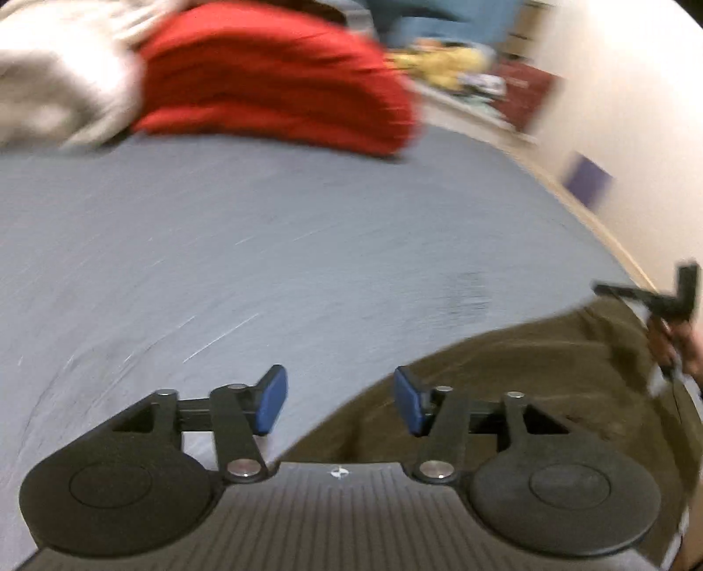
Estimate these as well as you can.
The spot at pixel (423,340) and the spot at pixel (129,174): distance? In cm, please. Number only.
49.3
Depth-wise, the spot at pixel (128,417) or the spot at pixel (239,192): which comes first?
spot at pixel (128,417)
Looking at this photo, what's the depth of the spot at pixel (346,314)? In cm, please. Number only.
34.4
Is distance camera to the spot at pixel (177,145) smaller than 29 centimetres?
No.
